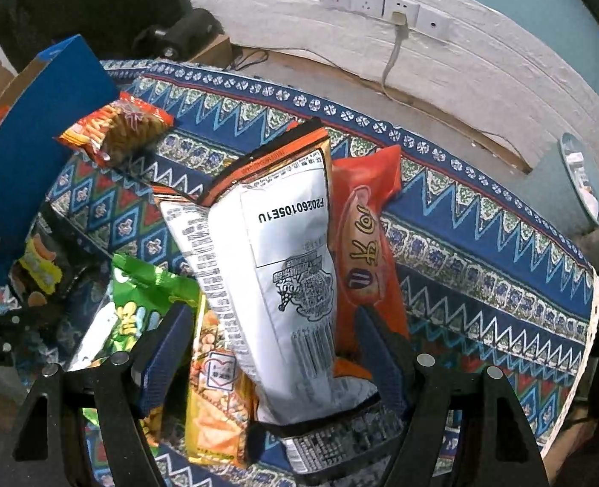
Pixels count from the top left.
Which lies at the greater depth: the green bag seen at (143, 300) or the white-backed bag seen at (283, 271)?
The green bag is farther.
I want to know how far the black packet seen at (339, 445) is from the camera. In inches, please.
Depth: 4.9 inches.
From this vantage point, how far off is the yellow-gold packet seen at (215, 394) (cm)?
Close to 13.4 centimetres.
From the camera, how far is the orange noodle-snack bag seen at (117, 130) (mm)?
That's 165 millimetres.
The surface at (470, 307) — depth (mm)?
Estimated at 169 millimetres.
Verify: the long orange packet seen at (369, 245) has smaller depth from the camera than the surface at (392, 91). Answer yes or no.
yes
